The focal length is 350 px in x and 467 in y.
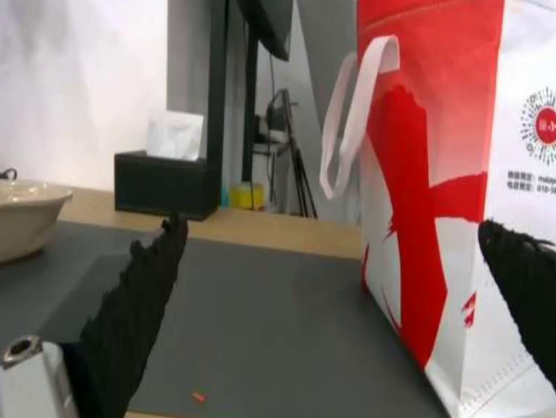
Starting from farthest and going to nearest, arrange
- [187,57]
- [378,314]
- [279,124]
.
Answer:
[279,124] → [187,57] → [378,314]

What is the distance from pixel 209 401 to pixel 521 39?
1.077ft

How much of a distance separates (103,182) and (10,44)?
0.342m

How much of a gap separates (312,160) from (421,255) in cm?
294.1

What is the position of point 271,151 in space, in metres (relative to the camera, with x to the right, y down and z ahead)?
(-0.034, -0.272, 2.215)

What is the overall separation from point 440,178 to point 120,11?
884 millimetres

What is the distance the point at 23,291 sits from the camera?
451mm

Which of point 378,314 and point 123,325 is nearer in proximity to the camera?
point 123,325

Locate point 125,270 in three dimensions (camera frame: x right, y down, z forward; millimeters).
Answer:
(-36, 11, 86)

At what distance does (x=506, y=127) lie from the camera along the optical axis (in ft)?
0.833

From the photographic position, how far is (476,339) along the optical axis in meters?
0.264

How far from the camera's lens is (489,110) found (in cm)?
25.6

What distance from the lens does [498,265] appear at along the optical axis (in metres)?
0.101

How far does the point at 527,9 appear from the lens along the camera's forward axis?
0.255 m

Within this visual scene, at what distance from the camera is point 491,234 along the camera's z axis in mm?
105

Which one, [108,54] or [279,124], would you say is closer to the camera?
[108,54]

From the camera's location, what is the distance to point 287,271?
22.04 inches

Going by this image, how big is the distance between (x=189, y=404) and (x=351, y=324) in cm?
21.1

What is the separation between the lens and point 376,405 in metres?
0.297

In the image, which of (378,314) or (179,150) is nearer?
(378,314)

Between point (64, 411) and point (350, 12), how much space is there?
1.794 meters

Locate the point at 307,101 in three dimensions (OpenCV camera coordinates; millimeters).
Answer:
(264, -719, 3112)

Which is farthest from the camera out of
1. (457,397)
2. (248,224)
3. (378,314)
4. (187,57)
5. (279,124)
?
(279,124)
